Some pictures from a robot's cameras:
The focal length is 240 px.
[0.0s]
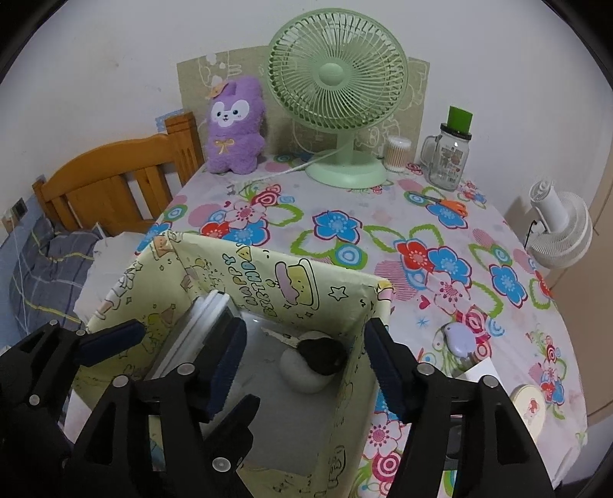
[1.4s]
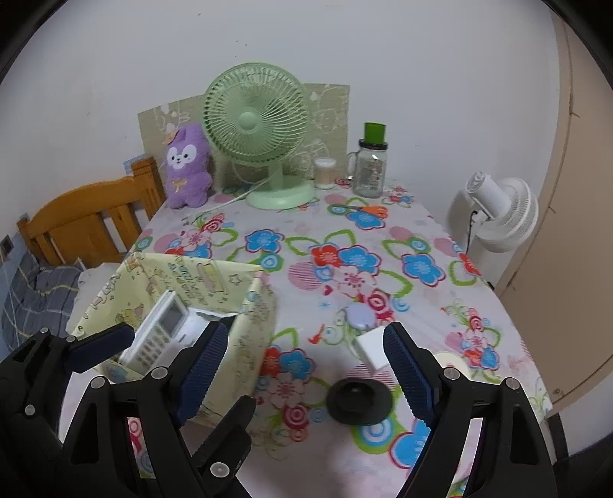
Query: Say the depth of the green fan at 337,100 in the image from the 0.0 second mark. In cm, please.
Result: 27.9 cm.
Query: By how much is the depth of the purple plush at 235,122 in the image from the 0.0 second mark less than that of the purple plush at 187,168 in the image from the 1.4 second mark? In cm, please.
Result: 9.5 cm.
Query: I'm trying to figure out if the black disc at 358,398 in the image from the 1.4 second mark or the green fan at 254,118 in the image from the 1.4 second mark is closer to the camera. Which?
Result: The black disc.
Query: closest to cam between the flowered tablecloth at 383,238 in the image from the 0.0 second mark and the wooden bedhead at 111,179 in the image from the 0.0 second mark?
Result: The flowered tablecloth.
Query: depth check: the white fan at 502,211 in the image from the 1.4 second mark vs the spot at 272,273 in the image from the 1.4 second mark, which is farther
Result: The white fan at 502,211 in the image from the 1.4 second mark.
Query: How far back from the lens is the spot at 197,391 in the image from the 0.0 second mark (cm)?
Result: 6.2 cm.
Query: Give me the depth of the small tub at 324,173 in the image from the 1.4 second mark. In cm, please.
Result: 57.9 cm.
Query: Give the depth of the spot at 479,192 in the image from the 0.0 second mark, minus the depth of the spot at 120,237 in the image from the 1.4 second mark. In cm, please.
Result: -20.3 cm.
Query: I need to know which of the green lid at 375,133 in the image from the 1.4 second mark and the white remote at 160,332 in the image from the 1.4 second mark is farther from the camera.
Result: The green lid.
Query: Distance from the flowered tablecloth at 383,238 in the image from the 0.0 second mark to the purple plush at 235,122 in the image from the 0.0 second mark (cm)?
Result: 36.2 cm.
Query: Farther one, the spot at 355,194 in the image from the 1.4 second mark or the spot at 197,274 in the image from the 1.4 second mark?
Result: The spot at 355,194 in the image from the 1.4 second mark.
